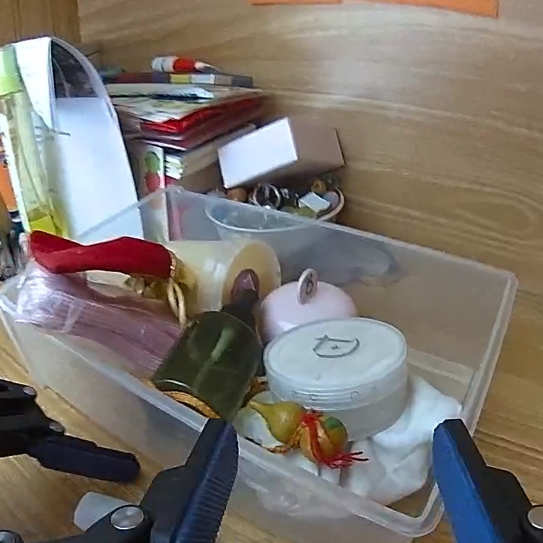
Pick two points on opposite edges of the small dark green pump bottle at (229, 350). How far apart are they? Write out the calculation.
Physical span: about 3.8 cm
Endpoints: (185, 330), (259, 364)
Span in the image = sqrt((259 - 185)^2 + (364 - 330)^2) = 81 px
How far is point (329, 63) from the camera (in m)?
0.32
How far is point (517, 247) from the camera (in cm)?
33.3
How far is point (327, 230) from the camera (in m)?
0.27
